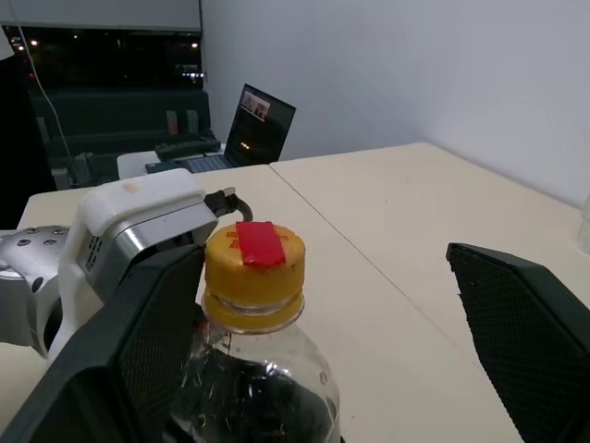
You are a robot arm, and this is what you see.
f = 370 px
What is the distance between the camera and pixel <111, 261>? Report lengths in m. approx. 0.115 meters
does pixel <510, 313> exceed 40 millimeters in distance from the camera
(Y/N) Y
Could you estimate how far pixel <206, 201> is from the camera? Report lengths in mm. approx. 159 millimeters
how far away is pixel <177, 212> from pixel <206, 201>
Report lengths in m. approx. 0.034 meters
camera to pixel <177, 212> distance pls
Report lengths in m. approx. 0.126 meters
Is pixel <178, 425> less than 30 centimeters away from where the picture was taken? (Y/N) Y
